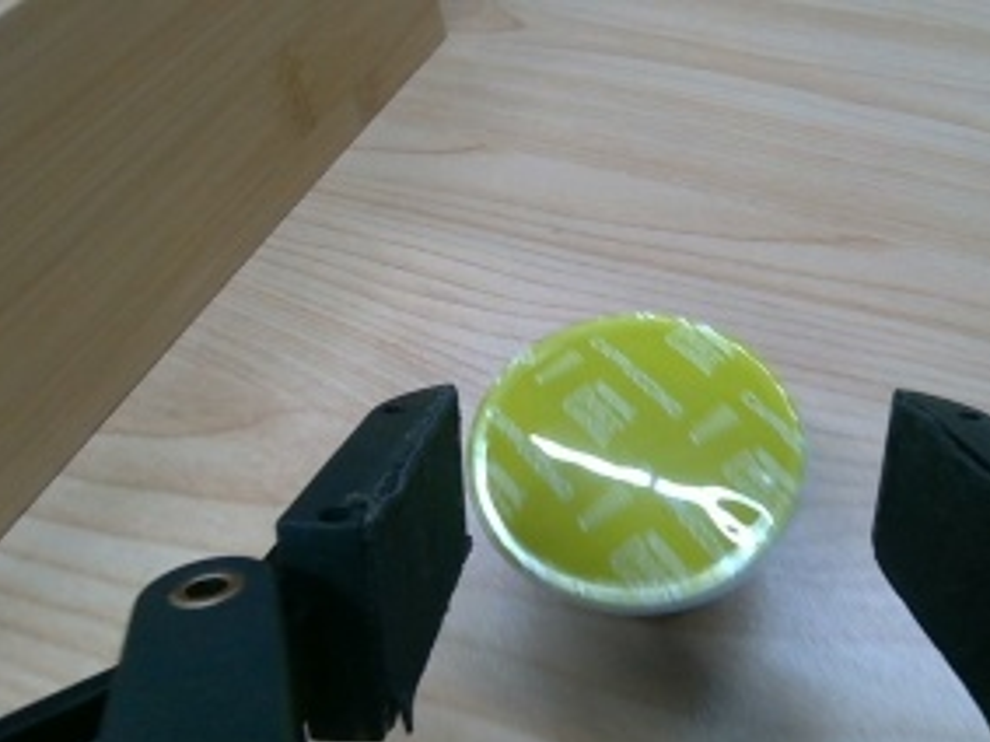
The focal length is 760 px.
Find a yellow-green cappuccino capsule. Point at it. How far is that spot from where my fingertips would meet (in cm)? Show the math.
Where the fingertips would meet: at (671, 463), depth ≈ 11.2 cm
Yellow-green cappuccino capsule: at (634, 439), depth ≈ 11.8 cm
Ahead = object depth − fingertip depth = 11.8 − 11.2 = 0.6 cm
Right of the fingertips ≈ -0.5 cm
Down from the fingertips ≈ -0.3 cm
Distance = √(ahead² + right² + down²) = √(0.6² + (-0.5)² + (-0.3)²) = 0.8 cm
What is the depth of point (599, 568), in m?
0.109
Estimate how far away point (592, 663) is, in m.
0.136
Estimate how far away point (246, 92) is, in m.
0.184
